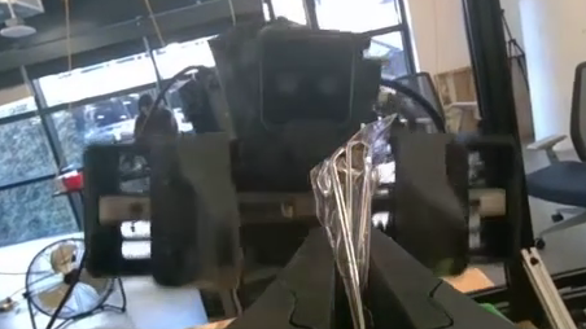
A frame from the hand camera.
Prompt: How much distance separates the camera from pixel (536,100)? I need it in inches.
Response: 164.0

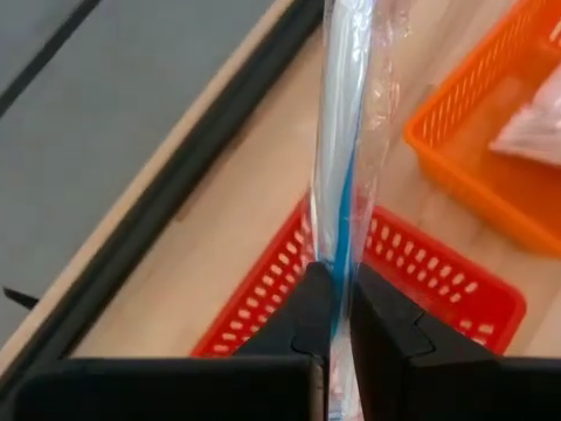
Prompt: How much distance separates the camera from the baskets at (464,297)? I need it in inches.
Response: 7.1

